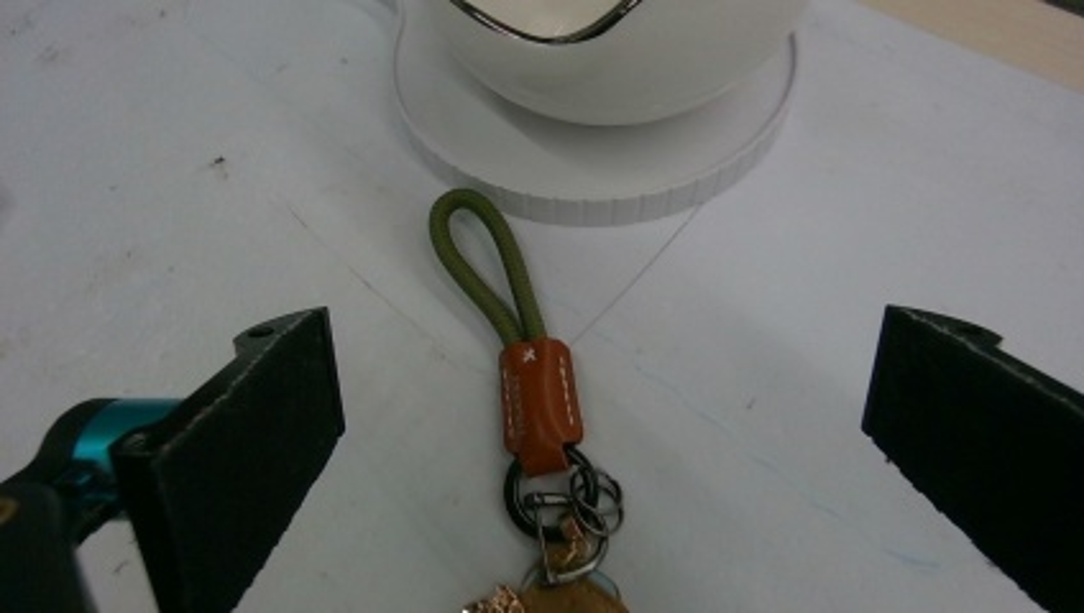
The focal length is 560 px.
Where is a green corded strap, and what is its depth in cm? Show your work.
Location: (517, 328)
Edges: (459, 282), (519, 252)
Apparent size = √((519 - 459)² + (282 - 252)²) = 67 px
Actual size ≈ 2.2 cm
Distance = focal length · actual size / apparent size = 560 · 2.2 / 67 = 18.4 cm
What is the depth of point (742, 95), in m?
0.211
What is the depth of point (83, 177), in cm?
23.1
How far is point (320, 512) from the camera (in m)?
0.164
